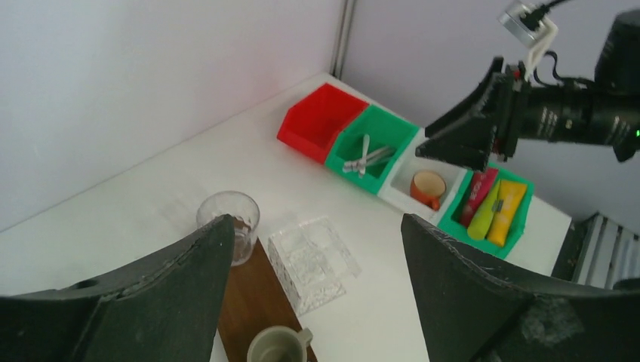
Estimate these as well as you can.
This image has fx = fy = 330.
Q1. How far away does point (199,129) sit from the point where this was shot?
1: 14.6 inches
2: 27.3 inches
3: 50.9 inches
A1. 2: 27.3 inches

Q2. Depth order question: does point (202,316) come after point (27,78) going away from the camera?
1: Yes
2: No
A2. 2: No

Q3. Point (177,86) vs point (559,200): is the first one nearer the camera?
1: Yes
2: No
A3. 1: Yes

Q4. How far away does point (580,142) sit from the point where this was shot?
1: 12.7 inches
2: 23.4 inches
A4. 1: 12.7 inches

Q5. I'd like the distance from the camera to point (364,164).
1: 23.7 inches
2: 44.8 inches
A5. 1: 23.7 inches

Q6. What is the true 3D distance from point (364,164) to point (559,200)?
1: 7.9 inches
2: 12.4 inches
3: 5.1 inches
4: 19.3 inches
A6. 4: 19.3 inches

